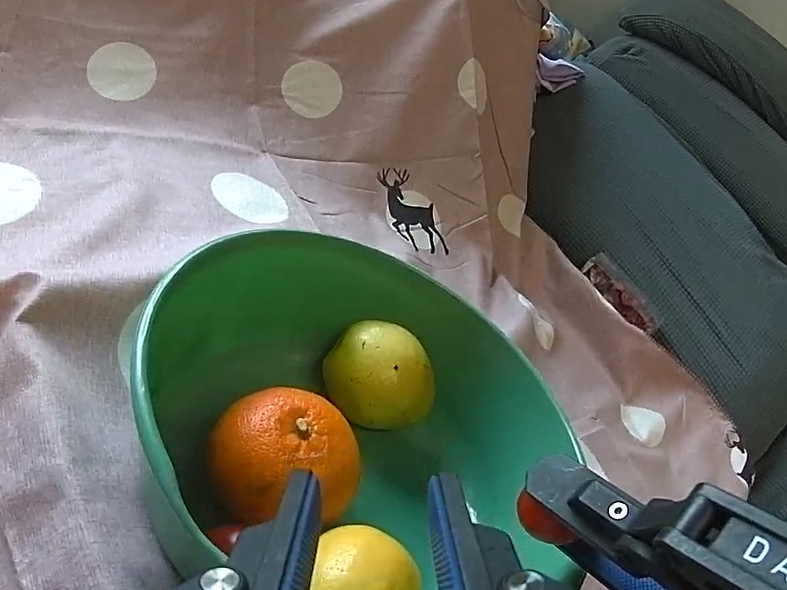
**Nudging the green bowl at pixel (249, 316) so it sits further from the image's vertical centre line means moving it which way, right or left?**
left

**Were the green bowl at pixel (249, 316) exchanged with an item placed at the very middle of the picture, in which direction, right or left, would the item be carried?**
left

